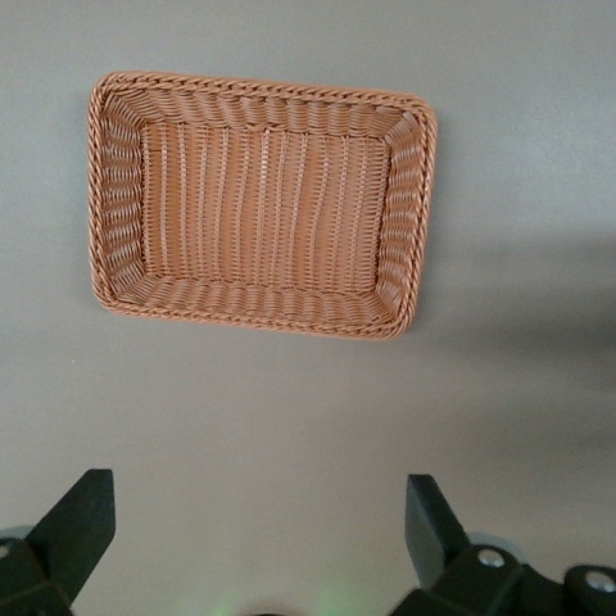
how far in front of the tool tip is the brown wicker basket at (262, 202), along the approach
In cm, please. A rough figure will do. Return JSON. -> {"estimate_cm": 41}
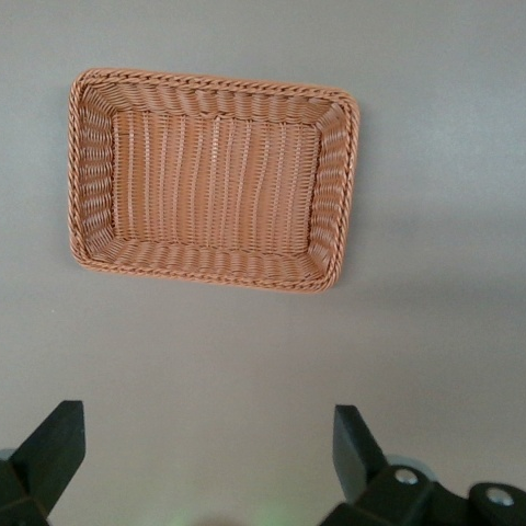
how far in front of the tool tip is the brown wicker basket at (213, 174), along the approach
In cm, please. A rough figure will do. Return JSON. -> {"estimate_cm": 42}
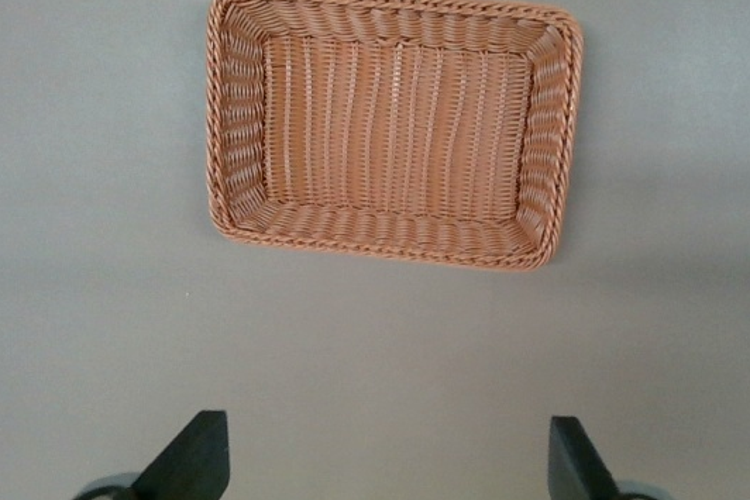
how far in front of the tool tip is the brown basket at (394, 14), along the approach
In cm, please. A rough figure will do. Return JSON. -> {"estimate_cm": 36}
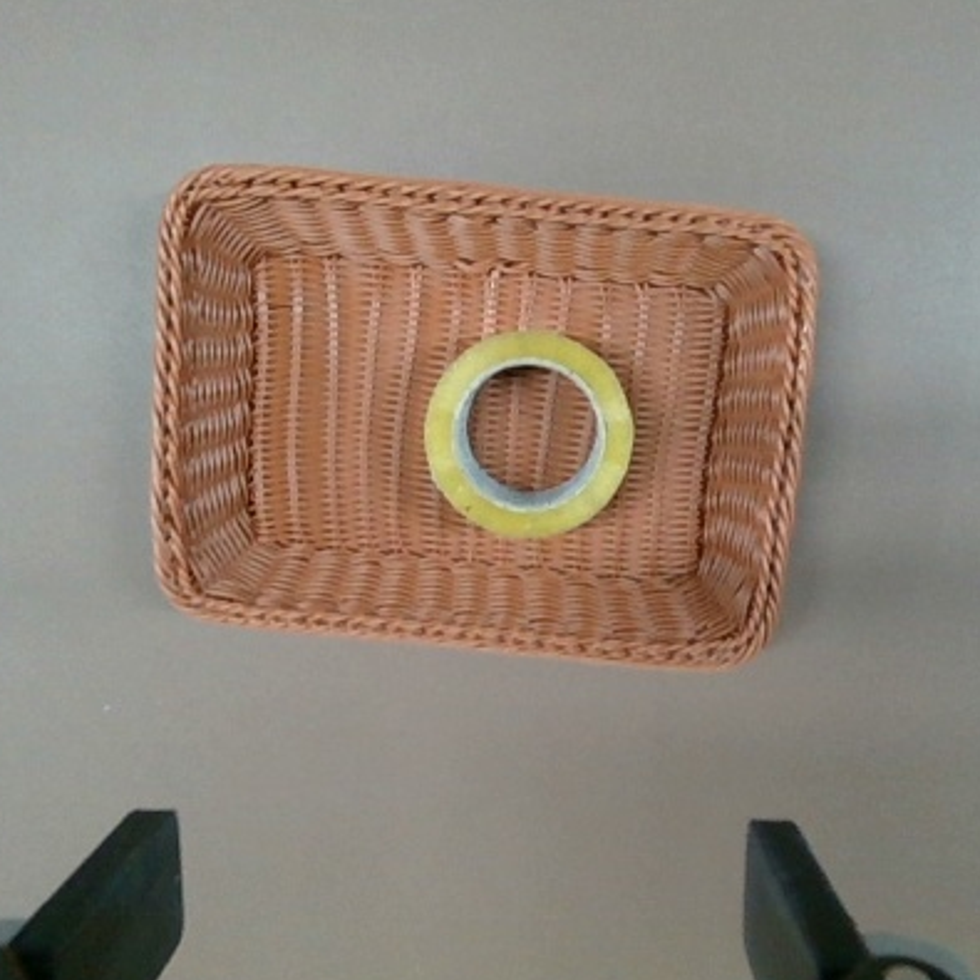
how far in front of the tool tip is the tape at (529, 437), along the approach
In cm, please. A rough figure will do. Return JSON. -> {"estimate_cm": 41}
